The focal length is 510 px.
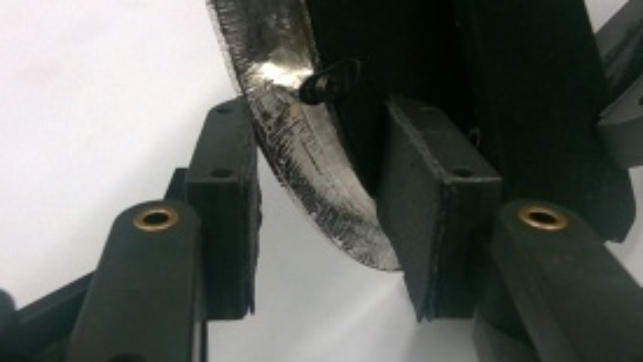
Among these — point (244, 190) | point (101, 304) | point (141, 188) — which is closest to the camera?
point (101, 304)

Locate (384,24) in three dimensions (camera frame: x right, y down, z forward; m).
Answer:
(0.013, -0.032, 0.104)

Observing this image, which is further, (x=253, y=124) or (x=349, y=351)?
(x=349, y=351)

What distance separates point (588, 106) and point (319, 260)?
9.3cm

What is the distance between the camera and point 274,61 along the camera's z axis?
3.85 inches

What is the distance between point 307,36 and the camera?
9.6 centimetres

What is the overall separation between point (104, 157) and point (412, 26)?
14.7 cm

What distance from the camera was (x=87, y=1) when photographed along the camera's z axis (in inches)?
11.26

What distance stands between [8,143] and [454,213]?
20.3 cm

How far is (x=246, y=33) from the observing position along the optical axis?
0.096 m

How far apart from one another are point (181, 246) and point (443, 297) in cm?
4.5

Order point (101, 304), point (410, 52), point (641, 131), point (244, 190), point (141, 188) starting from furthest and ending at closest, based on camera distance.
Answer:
point (141, 188)
point (641, 131)
point (410, 52)
point (244, 190)
point (101, 304)

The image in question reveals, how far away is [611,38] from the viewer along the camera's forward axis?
0.160 m

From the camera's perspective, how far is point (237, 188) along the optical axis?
0.263 feet

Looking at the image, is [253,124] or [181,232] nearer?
[181,232]

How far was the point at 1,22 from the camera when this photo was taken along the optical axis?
0.899 ft

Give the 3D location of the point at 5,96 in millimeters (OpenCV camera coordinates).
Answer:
(-150, -40, 230)

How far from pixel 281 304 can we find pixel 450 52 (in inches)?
3.65

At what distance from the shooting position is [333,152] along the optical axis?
10.4 centimetres

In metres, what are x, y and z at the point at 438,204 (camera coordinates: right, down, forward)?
(0.018, 0.004, 0.082)

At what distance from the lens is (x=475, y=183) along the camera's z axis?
0.081 m

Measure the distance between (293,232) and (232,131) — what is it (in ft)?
0.283

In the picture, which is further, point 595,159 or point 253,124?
point 595,159
